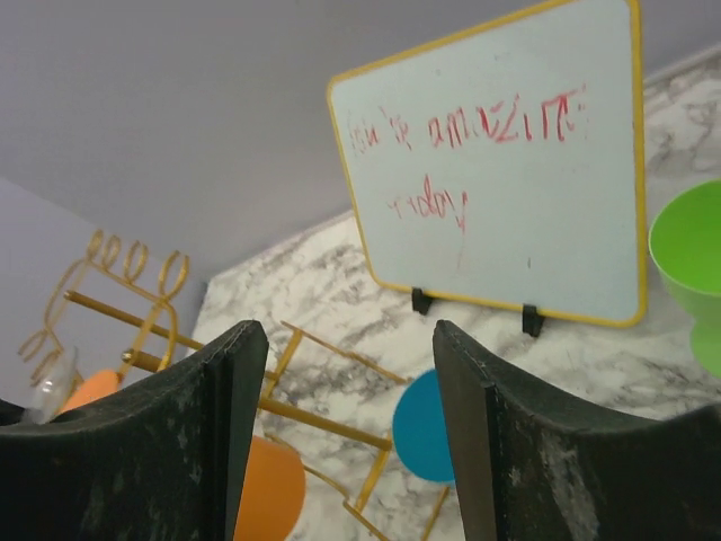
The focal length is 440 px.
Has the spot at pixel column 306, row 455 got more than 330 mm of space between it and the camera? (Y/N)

Y.

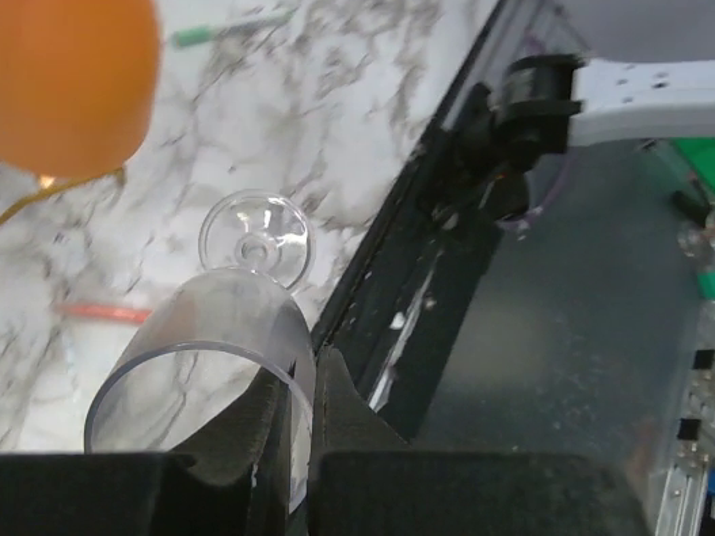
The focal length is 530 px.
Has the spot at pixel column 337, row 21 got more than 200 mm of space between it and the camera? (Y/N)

Y.

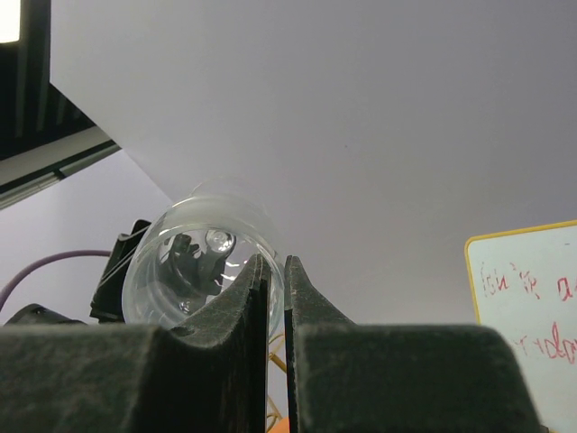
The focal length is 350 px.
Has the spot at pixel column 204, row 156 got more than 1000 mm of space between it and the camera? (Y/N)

N.

